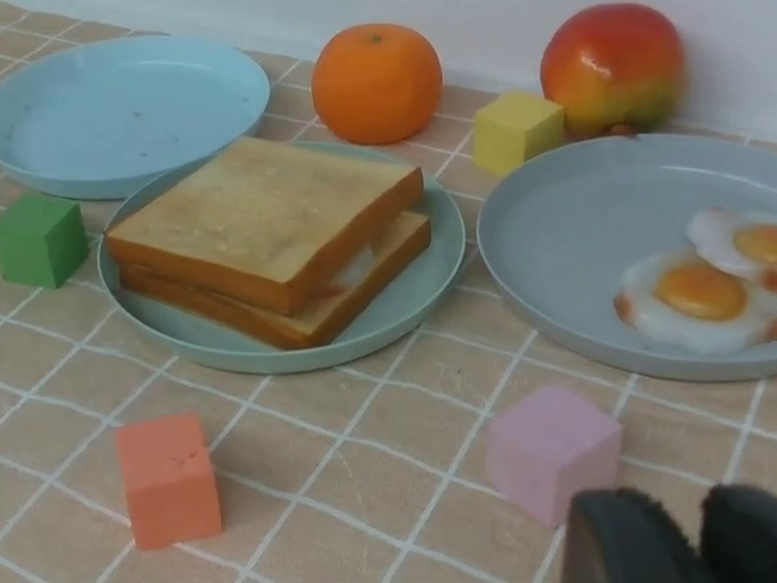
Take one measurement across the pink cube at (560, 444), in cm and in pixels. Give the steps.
Real span ~ 5.0 cm
Edge pixels: (499, 491), (604, 412)
Apparent span = sqrt((604 - 499)**2 + (491 - 412)**2) = 131 px
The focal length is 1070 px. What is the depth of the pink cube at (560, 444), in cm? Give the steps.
Depth = focal length * real span / apparent span = 1070 * 5.0 / 131 = 40.8 cm
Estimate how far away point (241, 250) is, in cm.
49.7
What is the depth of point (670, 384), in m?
0.464
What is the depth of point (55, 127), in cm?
69.5
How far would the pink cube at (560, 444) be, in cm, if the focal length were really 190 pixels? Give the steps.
Depth = focal length * real span / apparent span = 190 * 5.0 / 131 = 7.3 cm
